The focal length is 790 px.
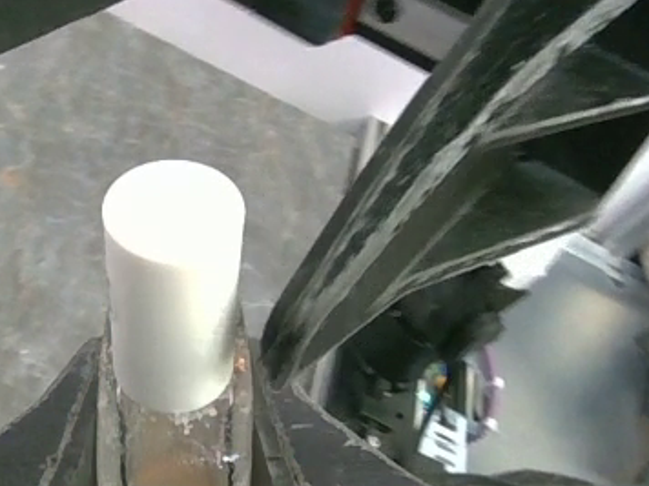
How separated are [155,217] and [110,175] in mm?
556

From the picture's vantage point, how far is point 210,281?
8.9 cm

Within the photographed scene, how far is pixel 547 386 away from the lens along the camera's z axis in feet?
2.352

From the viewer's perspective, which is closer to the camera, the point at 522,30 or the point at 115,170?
the point at 522,30

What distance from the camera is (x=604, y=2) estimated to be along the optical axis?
94 millimetres

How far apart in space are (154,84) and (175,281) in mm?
666

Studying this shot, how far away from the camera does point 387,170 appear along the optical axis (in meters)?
0.089

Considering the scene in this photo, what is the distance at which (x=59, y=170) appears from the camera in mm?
594

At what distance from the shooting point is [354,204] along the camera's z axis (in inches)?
3.50

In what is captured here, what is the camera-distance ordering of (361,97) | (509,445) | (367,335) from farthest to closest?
1. (361,97)
2. (509,445)
3. (367,335)

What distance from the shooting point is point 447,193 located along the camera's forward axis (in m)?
0.107

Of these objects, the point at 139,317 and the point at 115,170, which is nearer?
the point at 139,317

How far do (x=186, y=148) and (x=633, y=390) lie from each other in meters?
0.462

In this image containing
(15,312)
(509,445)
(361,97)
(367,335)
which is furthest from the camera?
(361,97)

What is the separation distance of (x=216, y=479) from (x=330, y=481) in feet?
0.083

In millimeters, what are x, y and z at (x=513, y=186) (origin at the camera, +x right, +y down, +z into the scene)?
(30, -9, 136)

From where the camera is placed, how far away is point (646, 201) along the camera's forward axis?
87.3cm

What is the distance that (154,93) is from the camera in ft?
2.323

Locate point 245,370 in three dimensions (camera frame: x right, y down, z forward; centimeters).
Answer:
(-1.1, 1.8, 10.8)

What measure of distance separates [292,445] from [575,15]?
0.058m

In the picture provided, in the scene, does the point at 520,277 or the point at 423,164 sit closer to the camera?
the point at 423,164

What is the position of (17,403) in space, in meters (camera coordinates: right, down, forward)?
(-0.189, 0.099, 0.461)
